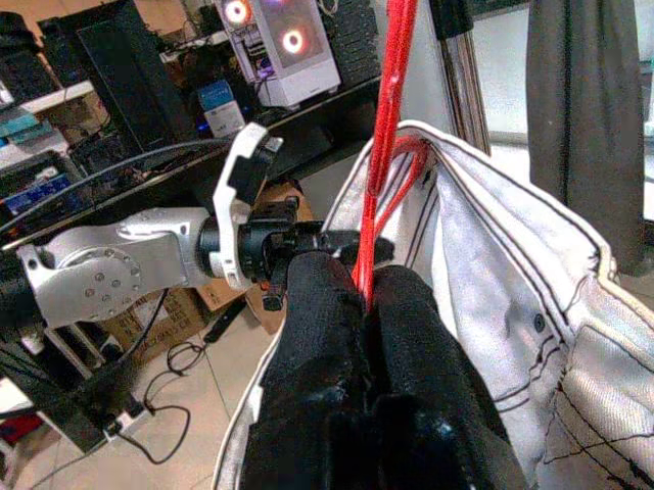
**Question:** distance the spot at x=413, y=125 and the spot at x=555, y=133
Measure in cm. Digits only.
**Answer:** 103

**Question:** distance from camera to the spot at x=555, y=133 (cm)? Digits only.
**Answer:** 101

**Question:** depth check: the spot at x=270, y=50 vs the spot at x=5, y=289, which is farther
**Answer:** spot at x=270, y=50

**Question:** How much farther away does the spot at x=558, y=101 sit than the spot at x=272, y=154 (cm)? Digits only.
**Answer:** 68

**Question:** Identify the one closer to the camera: the spot at x=413, y=125 or the spot at x=224, y=20.
**Answer:** spot at x=413, y=125

